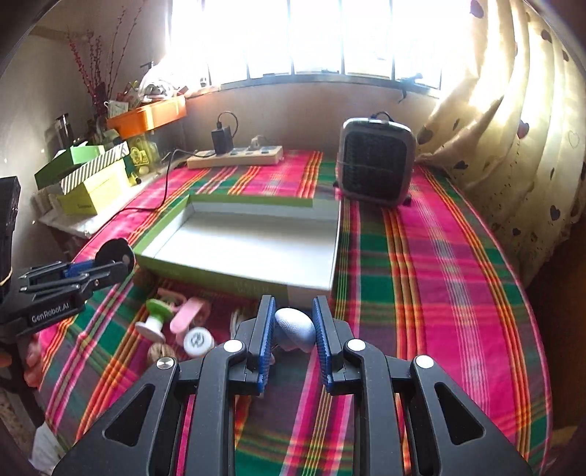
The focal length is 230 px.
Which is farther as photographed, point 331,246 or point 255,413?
point 331,246

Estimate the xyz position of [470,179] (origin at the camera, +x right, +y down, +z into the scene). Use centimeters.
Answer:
(48.1, -17.7, 44.4)

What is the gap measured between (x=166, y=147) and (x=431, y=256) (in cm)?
76.2

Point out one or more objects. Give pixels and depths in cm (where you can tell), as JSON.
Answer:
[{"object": "walnut", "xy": [161, 352]}, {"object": "grey heater", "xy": [377, 161], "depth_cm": 29.9}, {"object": "power strip", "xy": [236, 156], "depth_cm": 51.1}]

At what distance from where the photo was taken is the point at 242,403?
0.144 m

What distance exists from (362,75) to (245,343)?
26.17 inches

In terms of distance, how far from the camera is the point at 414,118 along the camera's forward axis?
0.474 m

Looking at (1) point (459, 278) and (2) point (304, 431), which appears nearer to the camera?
(2) point (304, 431)

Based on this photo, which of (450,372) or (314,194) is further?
(314,194)

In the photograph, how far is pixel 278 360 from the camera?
174 mm

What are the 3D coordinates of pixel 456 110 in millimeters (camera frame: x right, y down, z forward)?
(404, -331, 364)

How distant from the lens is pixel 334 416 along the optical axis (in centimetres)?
13.3

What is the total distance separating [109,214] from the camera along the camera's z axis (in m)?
0.415

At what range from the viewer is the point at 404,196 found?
0.315 meters

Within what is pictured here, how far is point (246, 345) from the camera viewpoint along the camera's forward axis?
0.078 m

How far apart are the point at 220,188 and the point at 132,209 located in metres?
0.205

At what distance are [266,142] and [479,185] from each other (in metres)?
0.608

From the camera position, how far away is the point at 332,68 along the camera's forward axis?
47.9 cm
